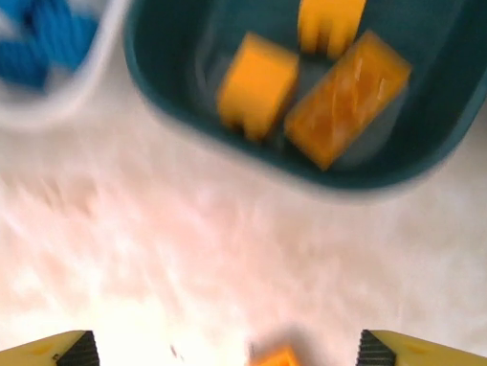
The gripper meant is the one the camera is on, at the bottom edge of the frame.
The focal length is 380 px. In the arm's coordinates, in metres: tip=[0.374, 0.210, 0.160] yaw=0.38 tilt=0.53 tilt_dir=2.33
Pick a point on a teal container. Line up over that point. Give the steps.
Teal container: at (454, 25)
Where the gripper would land: (276, 273)
Error right in the picture ≈ 0.103 m
Error up in the picture ≈ 0.142 m
Picture right, in the arm's axes = (cos(yaw), sin(yaw)) = (cos(0.38), sin(0.38)) = (0.929, 0.371)
Picture up, in the arm's axes = (-sin(yaw), cos(yaw)) = (-0.371, 0.929)
Move = error right × picture right + error up × picture up = 0.103 × (0.929, 0.371) + 0.142 × (-0.371, 0.929) = (0.043, 0.170) m
Target = tip + move = (0.374, 0.210) + (0.043, 0.170) = (0.417, 0.380) m
Length of the move = √(0.043² + 0.170²) = 0.175 m
Lined up already (within 0.02 m)? 0.175 ≥ 0.02, so no
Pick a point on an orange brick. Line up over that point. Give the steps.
Orange brick: at (259, 83)
Where the gripper would land: (276, 273)
Error right in the picture ≈ -0.005 m
Error up in the picture ≈ 0.105 m
Picture right, in the arm's axes = (cos(yaw), sin(yaw)) = (cos(0.38), sin(0.38)) = (0.929, 0.371)
Picture up, in the arm's axes = (-sin(yaw), cos(yaw)) = (-0.371, 0.929)
Move = error right × picture right + error up × picture up = -0.005 × (0.929, 0.371) + 0.105 × (-0.371, 0.929) = (-0.044, 0.096) m
Target = tip + move = (0.374, 0.210) + (-0.044, 0.096) = (0.330, 0.306) m
Length of the move = √((-0.044)² + 0.096²) = 0.106 m
Lined up already (within 0.02 m)? 0.106 ≥ 0.02, so no
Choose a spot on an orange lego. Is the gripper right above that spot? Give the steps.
Orange lego: at (370, 76)
Where the gripper would land: (276, 273)
Error right in the picture ≈ 0.053 m
Error up in the picture ≈ 0.109 m
Picture right, in the arm's axes = (cos(yaw), sin(yaw)) = (cos(0.38), sin(0.38)) = (0.929, 0.371)
Picture up, in the arm's axes = (-sin(yaw), cos(yaw)) = (-0.371, 0.929)
Move = error right × picture right + error up × picture up = 0.053 × (0.929, 0.371) + 0.109 × (-0.371, 0.929) = (0.009, 0.121) m
Target = tip + move = (0.374, 0.210) + (0.009, 0.121) = (0.383, 0.331) m
Length of the move = √(0.009² + 0.121²) = 0.121 m
Lined up (within 0.02 m)? 0.121 ≥ 0.02, so no
